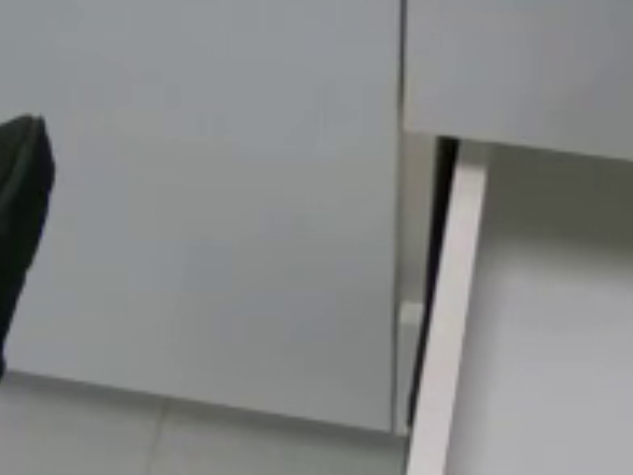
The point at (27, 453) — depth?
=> 95.8 cm or so.
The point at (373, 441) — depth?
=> 95.2 cm or so.
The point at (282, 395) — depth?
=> 82.3 cm or so.
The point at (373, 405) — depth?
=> 80.3 cm or so.
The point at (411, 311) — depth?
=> 68.4 cm or so.
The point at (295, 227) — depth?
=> 62.5 cm or so.
